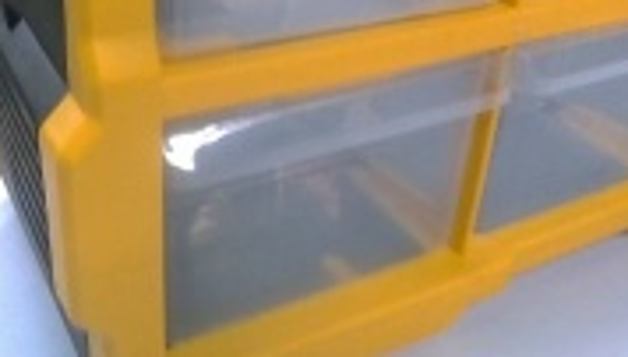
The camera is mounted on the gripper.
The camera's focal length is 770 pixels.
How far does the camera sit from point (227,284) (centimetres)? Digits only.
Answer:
23.7
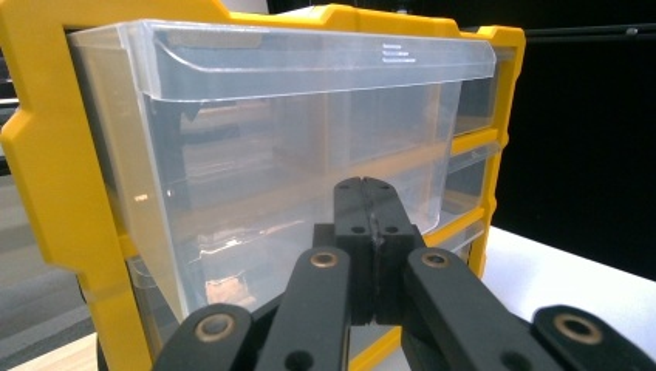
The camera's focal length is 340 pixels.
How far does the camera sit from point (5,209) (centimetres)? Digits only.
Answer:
105.1
